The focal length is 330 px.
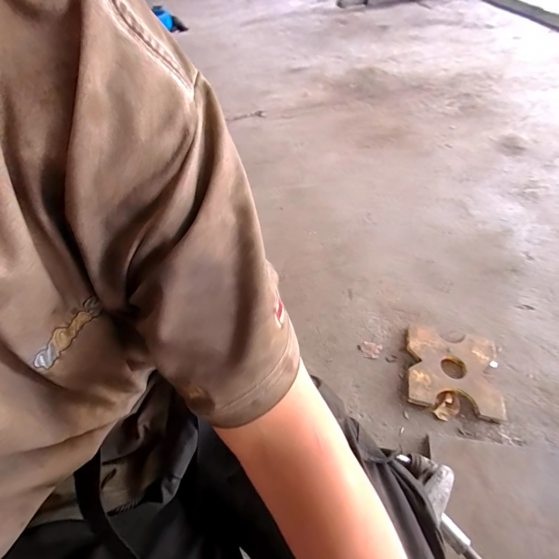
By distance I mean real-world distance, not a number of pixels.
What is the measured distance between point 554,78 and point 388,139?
99.4 cm

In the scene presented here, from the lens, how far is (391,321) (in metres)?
0.809

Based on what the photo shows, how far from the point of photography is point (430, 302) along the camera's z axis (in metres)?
0.838

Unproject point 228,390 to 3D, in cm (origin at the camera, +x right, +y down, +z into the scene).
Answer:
(-2.8, 6.1, 18.2)

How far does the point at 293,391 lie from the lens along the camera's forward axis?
0.200m

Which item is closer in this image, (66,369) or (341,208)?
(66,369)

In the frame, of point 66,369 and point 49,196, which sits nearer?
point 49,196

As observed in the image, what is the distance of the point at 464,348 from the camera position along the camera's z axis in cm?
74.4

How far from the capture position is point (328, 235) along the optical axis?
39.87 inches

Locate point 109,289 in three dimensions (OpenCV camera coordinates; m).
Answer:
(-0.090, 0.006, 0.176)

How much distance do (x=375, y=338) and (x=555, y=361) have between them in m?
0.387

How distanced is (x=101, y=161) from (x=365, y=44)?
2392 millimetres

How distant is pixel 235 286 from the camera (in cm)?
18.6

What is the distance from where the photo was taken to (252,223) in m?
0.188

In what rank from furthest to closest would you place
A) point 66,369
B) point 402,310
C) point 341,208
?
1. point 341,208
2. point 402,310
3. point 66,369

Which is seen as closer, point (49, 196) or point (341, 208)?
point (49, 196)

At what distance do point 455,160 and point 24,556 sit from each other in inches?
57.96

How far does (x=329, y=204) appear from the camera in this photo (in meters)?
1.121

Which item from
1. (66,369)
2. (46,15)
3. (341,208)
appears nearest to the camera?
(46,15)

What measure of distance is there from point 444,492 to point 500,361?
385mm

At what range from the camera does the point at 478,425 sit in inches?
25.83

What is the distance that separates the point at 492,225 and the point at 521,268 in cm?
17.6

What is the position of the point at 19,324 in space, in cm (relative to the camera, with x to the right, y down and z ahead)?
(-12.9, 2.2, 16.5)
